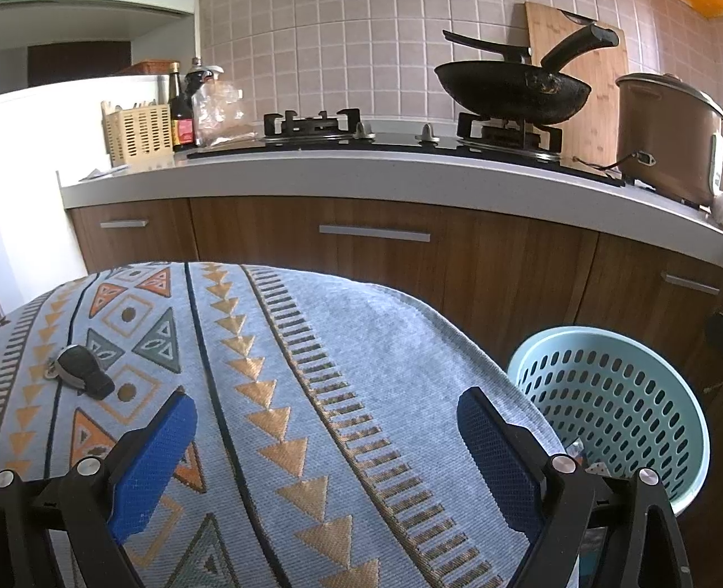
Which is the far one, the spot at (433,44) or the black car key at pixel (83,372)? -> spot at (433,44)
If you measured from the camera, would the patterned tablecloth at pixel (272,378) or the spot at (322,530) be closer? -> spot at (322,530)
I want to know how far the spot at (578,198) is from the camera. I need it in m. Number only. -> 0.336
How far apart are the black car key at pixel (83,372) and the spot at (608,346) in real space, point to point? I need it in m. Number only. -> 0.553
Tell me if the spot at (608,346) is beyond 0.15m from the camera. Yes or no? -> Yes.
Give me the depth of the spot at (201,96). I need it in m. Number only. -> 0.785
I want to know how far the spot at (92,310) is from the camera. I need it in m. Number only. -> 0.264
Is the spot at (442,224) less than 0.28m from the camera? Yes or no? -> No.
